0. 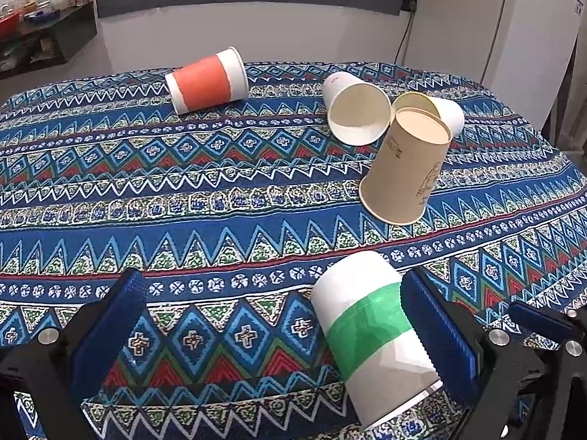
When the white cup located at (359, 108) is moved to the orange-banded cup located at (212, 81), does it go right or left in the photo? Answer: Left
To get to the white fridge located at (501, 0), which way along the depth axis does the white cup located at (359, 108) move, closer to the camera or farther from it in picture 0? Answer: Farther
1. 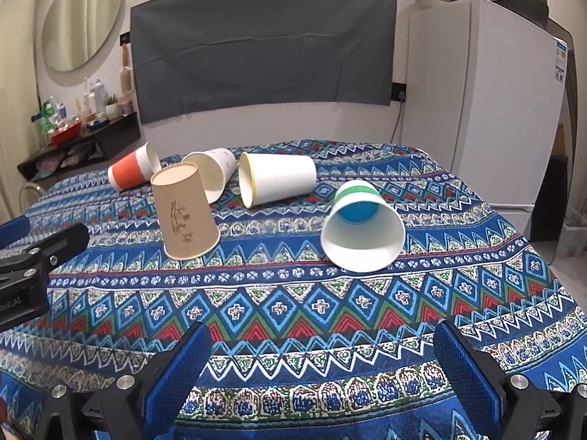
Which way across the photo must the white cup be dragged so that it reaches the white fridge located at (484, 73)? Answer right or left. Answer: Right
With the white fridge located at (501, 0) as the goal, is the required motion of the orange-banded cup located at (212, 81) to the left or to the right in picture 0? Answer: Right
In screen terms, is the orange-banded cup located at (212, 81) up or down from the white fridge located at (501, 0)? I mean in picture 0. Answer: Down
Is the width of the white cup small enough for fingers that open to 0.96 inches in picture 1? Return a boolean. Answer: False
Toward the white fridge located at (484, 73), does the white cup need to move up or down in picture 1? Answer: Up
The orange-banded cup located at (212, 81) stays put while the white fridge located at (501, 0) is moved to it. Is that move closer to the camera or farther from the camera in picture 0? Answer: Closer
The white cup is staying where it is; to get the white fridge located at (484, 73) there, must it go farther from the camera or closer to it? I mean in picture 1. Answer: Closer
